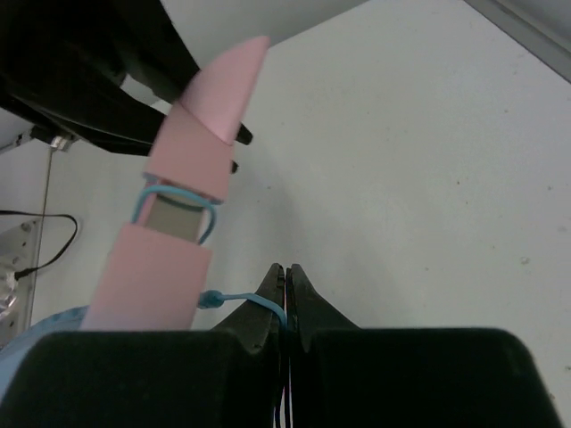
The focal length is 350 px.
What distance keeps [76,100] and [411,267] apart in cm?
29.9

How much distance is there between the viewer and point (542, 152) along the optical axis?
352 mm

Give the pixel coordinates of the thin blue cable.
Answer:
[254, 298]

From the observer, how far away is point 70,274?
0.455 meters

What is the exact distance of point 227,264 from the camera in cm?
39.5

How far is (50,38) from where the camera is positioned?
11.4cm

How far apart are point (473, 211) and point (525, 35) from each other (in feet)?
0.935

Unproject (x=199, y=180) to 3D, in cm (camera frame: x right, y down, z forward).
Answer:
(-3.4, -1.3, 13.1)

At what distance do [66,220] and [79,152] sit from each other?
14.0cm

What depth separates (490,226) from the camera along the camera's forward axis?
13.04 inches

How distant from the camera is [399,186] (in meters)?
0.380

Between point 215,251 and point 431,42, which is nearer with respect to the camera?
point 215,251

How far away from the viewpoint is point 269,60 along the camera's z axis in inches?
22.00

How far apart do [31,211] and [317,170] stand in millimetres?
442

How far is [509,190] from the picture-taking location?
0.343 m

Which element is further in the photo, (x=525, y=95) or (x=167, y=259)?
(x=525, y=95)

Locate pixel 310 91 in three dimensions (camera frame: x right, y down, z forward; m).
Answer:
(0.028, -0.177, 0.494)

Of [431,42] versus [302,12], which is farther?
[302,12]
